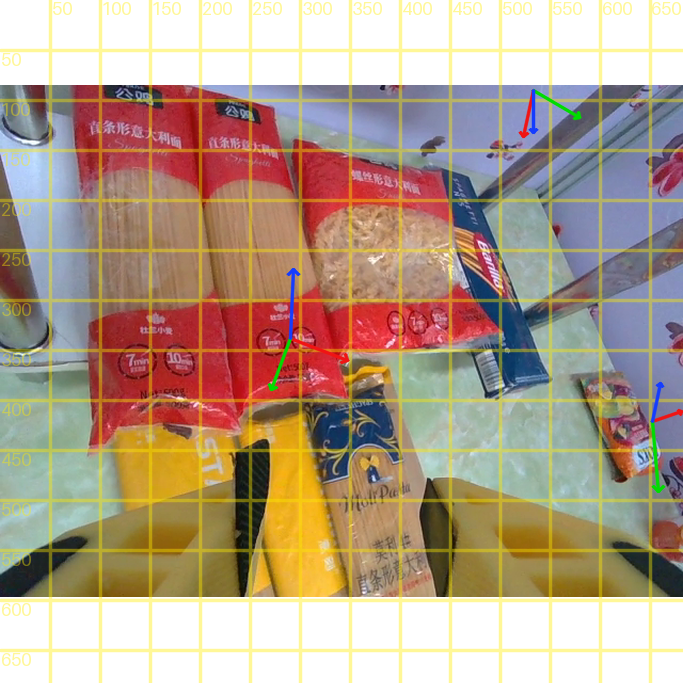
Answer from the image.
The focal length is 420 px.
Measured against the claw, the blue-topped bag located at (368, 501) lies right.
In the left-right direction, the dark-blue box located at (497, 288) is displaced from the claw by 154mm to the right.
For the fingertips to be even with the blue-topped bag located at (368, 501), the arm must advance 161mm.
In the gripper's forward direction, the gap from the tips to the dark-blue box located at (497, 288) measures 341mm.
